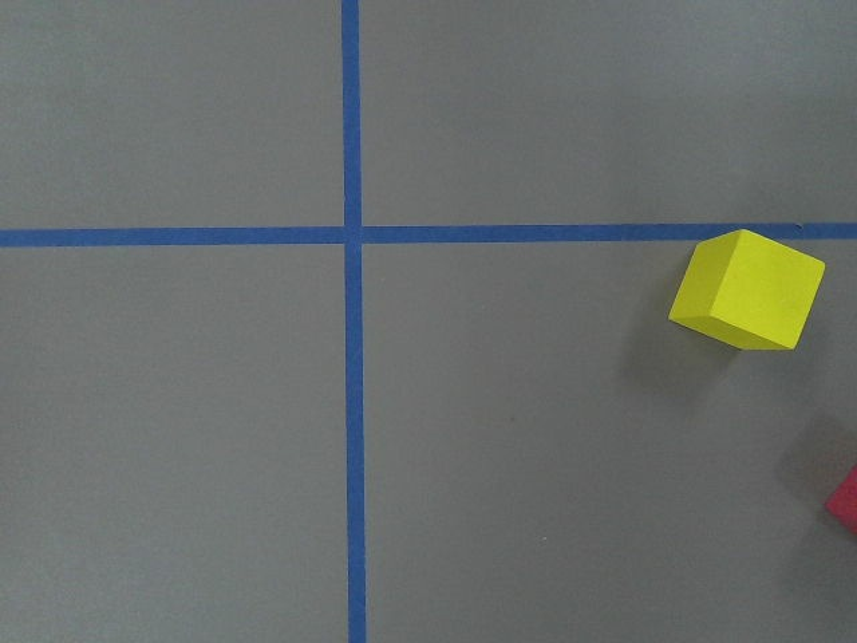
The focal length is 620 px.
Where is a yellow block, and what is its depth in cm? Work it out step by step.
Pixel: (746, 287)
Opposite edges: (688, 267), (808, 315)
Apparent size = √((808 − 688)² + (315 − 267)²) = 129 px
True size ≈ 6.7 cm
Distance = focal length × true size ÷ apparent size = 620 × 6.7 ÷ 129 = 32.2 cm
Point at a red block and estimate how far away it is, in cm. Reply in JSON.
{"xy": [844, 498], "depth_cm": 36.3}
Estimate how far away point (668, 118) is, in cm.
37.1
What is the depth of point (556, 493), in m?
0.36
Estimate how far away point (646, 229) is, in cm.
36.9
